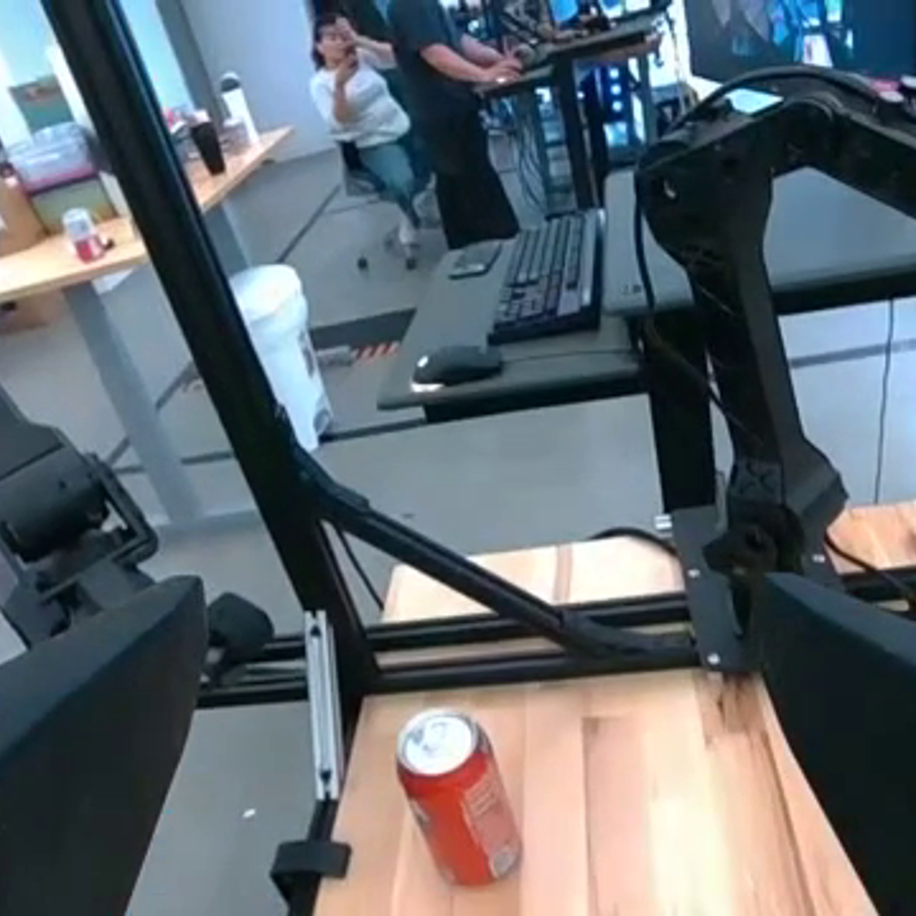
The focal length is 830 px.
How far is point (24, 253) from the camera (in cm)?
244.0
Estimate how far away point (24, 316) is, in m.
4.845
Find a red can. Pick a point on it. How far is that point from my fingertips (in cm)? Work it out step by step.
Where the fingertips would meet: at (488, 602), depth ≈ 10.9 cm
Red can: at (444, 754), depth ≈ 52.9 cm
Forward = object depth − fingertip depth = 52.9 − 10.9 = 42.0 cm
Right of the fingertips ≈ 1.2 cm
Down from the fingertips ≈ 16.9 cm
Distance = √(forward² + right² + down²) = √(42.0² + 1.2² + 16.9²) = 45.3 cm
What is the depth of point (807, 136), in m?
0.441
